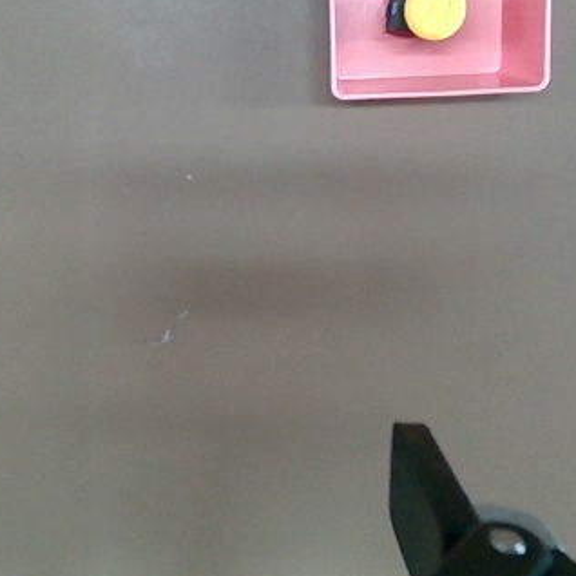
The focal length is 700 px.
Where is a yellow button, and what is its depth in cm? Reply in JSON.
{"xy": [437, 2], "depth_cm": 44.5}
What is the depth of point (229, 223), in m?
0.561
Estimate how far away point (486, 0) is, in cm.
52.3
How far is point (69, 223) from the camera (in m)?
0.563
